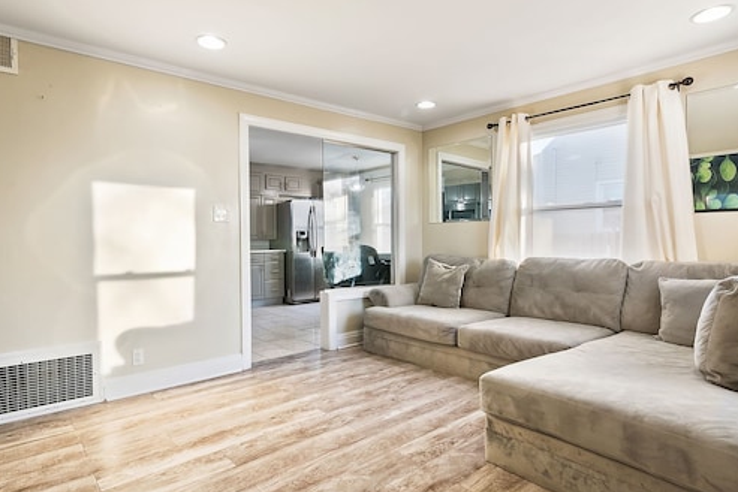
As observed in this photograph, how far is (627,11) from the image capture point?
2446 millimetres

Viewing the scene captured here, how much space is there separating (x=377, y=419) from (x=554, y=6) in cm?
261

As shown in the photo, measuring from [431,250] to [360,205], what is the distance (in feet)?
3.33

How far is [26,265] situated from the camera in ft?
7.95

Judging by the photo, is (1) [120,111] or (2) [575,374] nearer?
(2) [575,374]

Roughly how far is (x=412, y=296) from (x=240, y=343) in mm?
1797

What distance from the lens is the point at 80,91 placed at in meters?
2.61

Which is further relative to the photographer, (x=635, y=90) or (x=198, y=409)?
(x=635, y=90)

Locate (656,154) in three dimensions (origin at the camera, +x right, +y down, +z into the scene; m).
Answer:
(2.10, -0.67, 3.15)

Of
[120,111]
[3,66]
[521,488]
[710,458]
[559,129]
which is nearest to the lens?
[710,458]

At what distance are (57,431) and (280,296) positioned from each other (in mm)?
4937

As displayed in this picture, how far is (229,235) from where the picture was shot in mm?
3350

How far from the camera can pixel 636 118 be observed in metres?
3.25

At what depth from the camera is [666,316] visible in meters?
2.69

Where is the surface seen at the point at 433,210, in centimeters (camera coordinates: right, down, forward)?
(74, -43, 488)

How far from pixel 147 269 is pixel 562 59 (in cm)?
343

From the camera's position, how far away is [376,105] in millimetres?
4097

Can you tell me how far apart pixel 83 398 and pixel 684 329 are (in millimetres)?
3845

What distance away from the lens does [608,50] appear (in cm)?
296

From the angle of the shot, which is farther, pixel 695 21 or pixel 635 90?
pixel 635 90

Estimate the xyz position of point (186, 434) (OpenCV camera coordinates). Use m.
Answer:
(-1.05, 1.08, 2.26)

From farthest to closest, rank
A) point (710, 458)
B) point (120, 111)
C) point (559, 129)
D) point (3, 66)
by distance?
point (559, 129)
point (120, 111)
point (3, 66)
point (710, 458)

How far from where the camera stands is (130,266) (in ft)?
9.23
